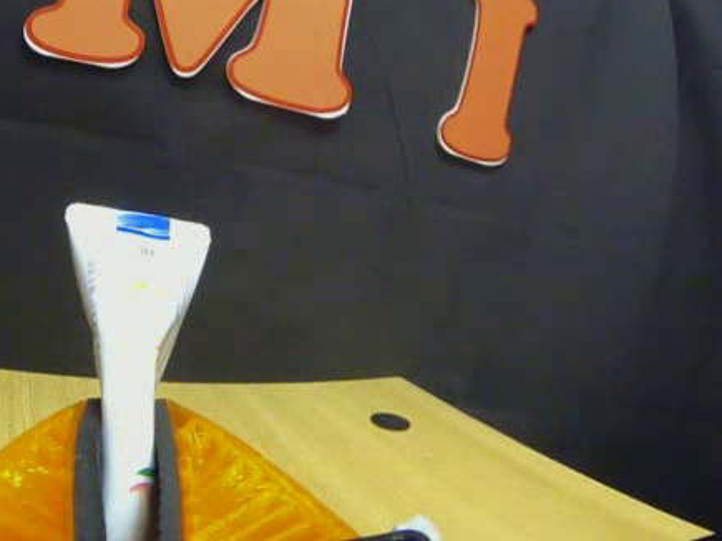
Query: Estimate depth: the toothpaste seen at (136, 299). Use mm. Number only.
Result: 144
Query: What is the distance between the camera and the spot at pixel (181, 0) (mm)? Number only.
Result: 499
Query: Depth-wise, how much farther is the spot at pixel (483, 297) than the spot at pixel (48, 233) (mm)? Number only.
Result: 415
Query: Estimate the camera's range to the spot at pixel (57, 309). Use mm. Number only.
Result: 530
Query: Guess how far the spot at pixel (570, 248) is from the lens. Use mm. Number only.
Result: 1025
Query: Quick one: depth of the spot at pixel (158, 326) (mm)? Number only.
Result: 144
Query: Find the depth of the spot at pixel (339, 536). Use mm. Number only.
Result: 94
